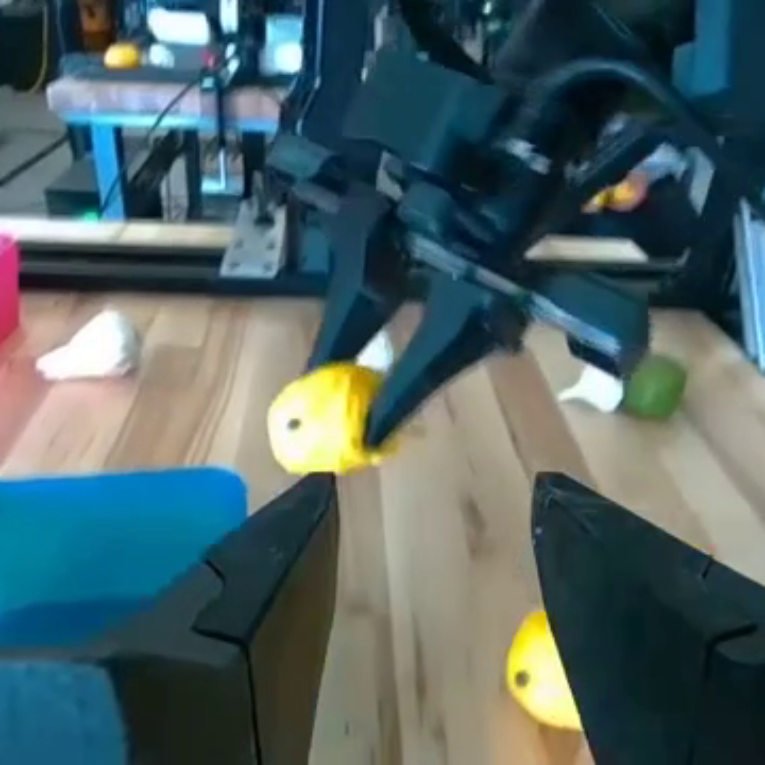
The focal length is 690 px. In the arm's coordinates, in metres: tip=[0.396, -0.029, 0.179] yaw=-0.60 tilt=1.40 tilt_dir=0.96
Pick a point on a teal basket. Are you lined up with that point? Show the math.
Teal basket: at (47, 555)
Where the gripper would land if lowered vertically: below the image
Error right in the image ≈ -0.153 m
Error up in the image ≈ 0.145 m
Image right, in the arm's axes = (cos(yaw), sin(yaw)) = (cos(-0.60), sin(-0.60)) = (0.825, -0.565)
Image up, in the arm's axes = (-sin(yaw), cos(yaw)) = (0.565, 0.825)
Move = error right · image right + error up · image up = -0.153 · (0.825, -0.565) + 0.145 · (0.565, 0.825) = (-0.044, 0.206) m
Target = tip + move = (0.396, -0.029) + (-0.044, 0.206) = (0.352, 0.177) m
Distance to move = √((-0.044)² + 0.206²) = 0.211 m
Lined up (within 0.02 m)? 0.211 ≥ 0.02, so no
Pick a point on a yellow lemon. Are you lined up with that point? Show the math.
Yellow lemon: at (321, 404)
Where the gripper would land if lowered vertically: below the image
Error right in the image ≈ -0.030 m
Error up in the image ≈ 0.147 m
Image right, in the arm's axes = (cos(yaw), sin(yaw)) = (cos(-0.60), sin(-0.60)) = (0.825, -0.565)
Image up, in the arm's axes = (-sin(yaw), cos(yaw)) = (0.565, 0.825)
Move = error right · image right + error up · image up = -0.030 · (0.825, -0.565) + 0.147 · (0.565, 0.825) = (0.058, 0.138) m
Target = tip + move = (0.396, -0.029) + (0.058, 0.138) = (0.454, 0.109) m
Distance to move = √(0.058² + 0.138²) = 0.150 m
Lined up (within 0.02 m)? 0.150 ≥ 0.02, so no
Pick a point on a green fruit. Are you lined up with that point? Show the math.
Green fruit: at (657, 383)
Where the gripper would land if lowered vertically: below the image
Error right in the image ≈ 0.184 m
Error up in the image ≈ 0.320 m
Image right, in the arm's axes = (cos(yaw), sin(yaw)) = (cos(-0.60), sin(-0.60)) = (0.825, -0.565)
Image up, in the arm's axes = (-sin(yaw), cos(yaw)) = (0.565, 0.825)
Move = error right · image right + error up · image up = 0.184 · (0.825, -0.565) + 0.320 · (0.565, 0.825) = (0.333, 0.160) m
Target = tip + move = (0.396, -0.029) + (0.333, 0.160) = (0.729, 0.131) m
Distance to move = √(0.333² + 0.160²) = 0.369 m
Lined up (within 0.02 m)? 0.369 ≥ 0.02, so no
